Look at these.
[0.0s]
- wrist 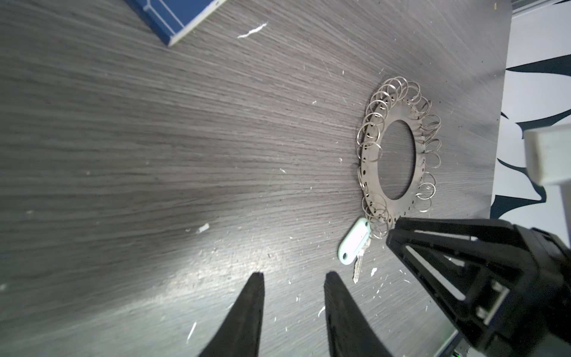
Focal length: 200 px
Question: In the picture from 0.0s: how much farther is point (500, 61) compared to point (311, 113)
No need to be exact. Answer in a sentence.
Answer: Point (500, 61) is 0.32 meters farther back.

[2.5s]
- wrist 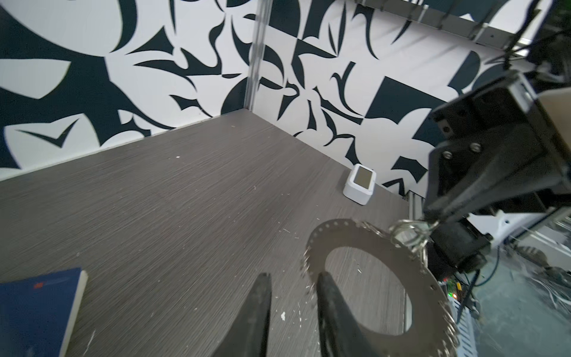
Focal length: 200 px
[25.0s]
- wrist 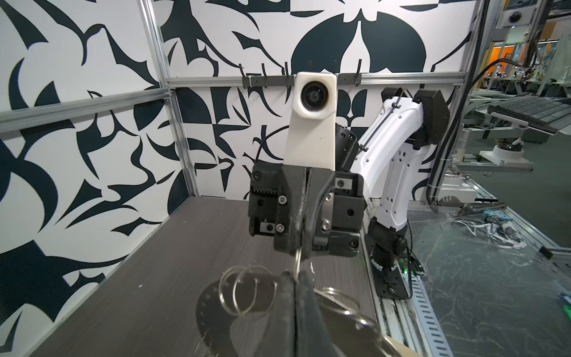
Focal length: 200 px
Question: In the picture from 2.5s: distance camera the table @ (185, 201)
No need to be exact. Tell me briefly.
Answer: Estimated at 0.42 meters.

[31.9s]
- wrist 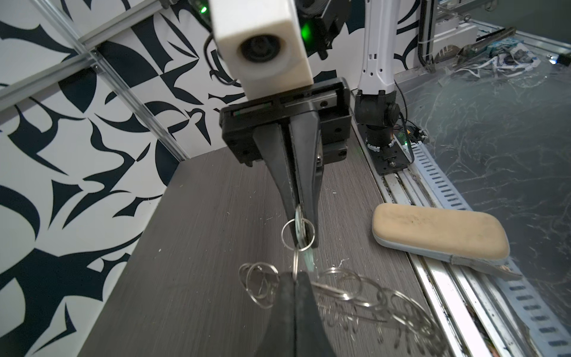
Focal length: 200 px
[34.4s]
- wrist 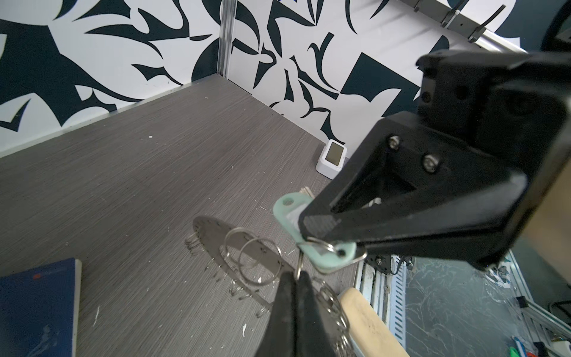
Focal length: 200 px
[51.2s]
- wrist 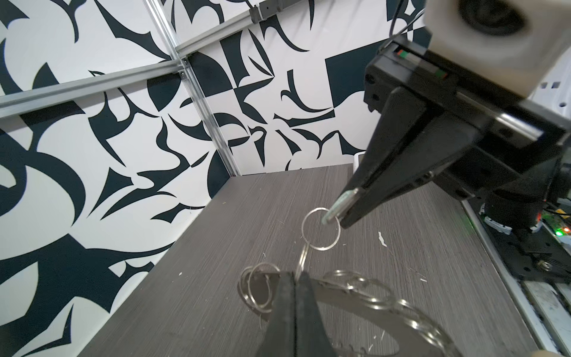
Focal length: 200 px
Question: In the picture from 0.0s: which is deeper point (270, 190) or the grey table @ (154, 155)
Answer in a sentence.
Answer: That's point (270, 190).

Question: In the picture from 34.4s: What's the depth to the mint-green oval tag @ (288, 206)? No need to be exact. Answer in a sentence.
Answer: I'd say 0.10 meters.

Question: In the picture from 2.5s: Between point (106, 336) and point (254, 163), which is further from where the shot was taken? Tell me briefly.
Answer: Point (254, 163).

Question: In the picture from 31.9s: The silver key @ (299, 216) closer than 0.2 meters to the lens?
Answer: Yes.

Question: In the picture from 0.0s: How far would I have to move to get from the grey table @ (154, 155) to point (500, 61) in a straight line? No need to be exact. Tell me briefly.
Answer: About 0.72 meters, straight-line.

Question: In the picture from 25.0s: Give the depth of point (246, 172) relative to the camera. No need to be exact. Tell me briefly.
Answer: Roughly 0.88 meters.

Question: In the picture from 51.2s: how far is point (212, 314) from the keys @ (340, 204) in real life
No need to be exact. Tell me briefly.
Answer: About 0.38 meters.

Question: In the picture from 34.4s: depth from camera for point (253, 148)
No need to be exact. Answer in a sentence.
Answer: It's roughly 0.61 meters from the lens.

